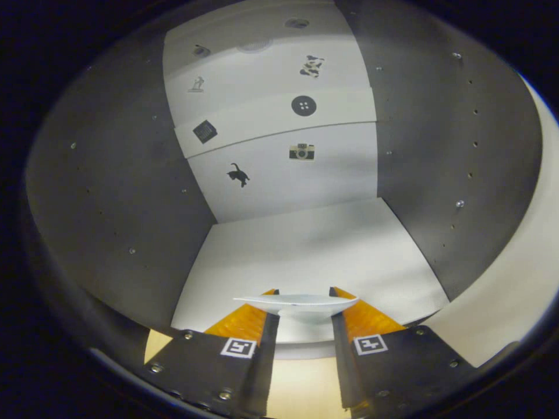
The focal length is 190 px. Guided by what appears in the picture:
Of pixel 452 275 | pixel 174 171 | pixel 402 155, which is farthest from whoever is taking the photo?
pixel 174 171

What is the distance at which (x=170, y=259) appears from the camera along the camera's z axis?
0.244 metres

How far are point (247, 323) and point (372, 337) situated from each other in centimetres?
6.7

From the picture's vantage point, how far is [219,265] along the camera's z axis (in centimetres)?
27.6

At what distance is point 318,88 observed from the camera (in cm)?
24.1

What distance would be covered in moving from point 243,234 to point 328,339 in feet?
0.806

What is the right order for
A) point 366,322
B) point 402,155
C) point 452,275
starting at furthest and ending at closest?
point 402,155, point 452,275, point 366,322

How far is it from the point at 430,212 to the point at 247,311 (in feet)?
0.705

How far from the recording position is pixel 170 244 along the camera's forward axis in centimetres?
25.4

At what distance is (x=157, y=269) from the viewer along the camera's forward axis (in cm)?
20.9

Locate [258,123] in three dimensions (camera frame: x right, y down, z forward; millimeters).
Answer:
(-39, -163, 284)

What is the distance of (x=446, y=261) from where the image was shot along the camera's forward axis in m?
0.136

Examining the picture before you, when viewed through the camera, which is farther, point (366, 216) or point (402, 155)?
point (366, 216)

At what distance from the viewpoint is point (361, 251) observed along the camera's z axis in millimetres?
232

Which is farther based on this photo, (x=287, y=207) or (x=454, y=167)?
(x=287, y=207)

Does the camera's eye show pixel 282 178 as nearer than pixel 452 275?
No

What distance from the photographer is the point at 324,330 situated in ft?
0.491

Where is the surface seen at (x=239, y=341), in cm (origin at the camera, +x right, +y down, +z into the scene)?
(-2.1, 6.8, 6.6)

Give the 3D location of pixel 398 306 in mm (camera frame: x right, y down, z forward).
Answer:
(121, 116, 145)

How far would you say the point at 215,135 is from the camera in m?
0.300

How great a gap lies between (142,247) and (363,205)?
1.185 ft

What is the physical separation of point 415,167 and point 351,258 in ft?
0.515

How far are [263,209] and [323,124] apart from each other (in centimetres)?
21.5
